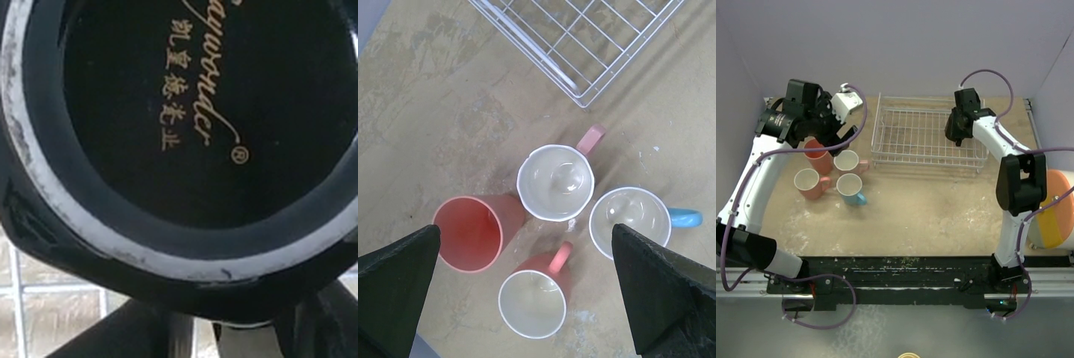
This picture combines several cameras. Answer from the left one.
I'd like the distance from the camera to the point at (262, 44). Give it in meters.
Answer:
0.083 meters
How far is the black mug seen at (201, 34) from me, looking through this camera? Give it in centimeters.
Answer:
8.4 centimeters
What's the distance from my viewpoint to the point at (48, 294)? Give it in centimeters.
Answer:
24.9 centimeters
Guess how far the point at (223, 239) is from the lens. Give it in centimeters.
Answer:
8.6 centimeters
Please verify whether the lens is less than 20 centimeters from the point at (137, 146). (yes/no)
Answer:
yes
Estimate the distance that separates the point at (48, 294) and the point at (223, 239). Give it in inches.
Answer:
6.9 inches
